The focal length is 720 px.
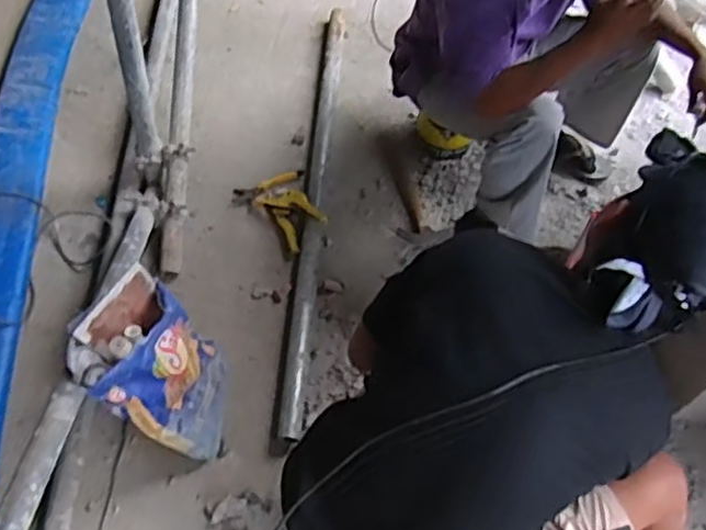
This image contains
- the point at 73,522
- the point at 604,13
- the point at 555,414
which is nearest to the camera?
the point at 555,414

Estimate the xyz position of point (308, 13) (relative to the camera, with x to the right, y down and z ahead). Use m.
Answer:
(-0.140, -0.792, 2.260)

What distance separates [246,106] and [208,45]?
0.270 meters

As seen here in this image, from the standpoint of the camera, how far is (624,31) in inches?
49.76

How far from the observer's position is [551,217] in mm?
1874

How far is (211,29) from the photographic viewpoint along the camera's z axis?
2163mm

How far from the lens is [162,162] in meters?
1.715

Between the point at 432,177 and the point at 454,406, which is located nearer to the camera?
the point at 454,406

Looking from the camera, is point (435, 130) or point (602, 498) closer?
point (602, 498)

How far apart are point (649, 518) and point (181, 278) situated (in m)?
1.099

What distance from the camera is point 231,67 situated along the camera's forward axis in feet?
6.862

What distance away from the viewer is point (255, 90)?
2060mm

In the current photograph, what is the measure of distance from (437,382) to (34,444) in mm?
610

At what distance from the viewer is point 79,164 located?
72.63 inches

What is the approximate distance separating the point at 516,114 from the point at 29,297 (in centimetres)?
114.3

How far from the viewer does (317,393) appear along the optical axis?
5.087 feet

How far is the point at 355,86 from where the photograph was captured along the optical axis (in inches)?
80.99

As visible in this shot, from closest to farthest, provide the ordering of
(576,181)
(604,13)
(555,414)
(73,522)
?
(555,414), (604,13), (73,522), (576,181)

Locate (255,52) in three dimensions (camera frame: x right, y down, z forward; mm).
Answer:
(-290, -636, 2148)

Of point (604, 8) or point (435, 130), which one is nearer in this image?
point (604, 8)

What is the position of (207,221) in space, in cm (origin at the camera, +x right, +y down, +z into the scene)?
(-35.9, -10.9, 178.7)

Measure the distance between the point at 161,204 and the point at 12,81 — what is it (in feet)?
2.080

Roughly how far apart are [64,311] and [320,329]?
22.93 inches
